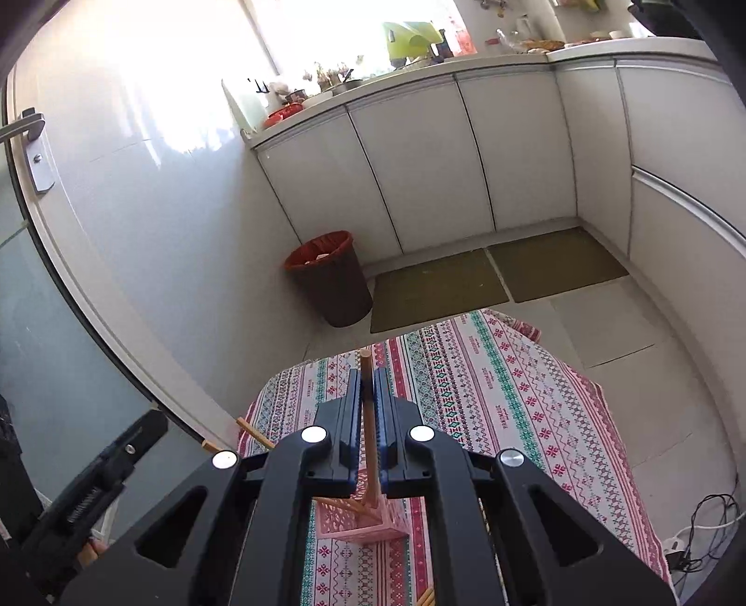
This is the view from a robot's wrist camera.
Input: Actual length of the red-rimmed bin, please.
A: 37.2 centimeters B: 84.7 centimeters C: 56.2 centimeters
Output: A
Input: How much is the width of the red-rimmed bin?
A: 37.7 centimeters B: 13.8 centimeters C: 22.8 centimeters
Output: C
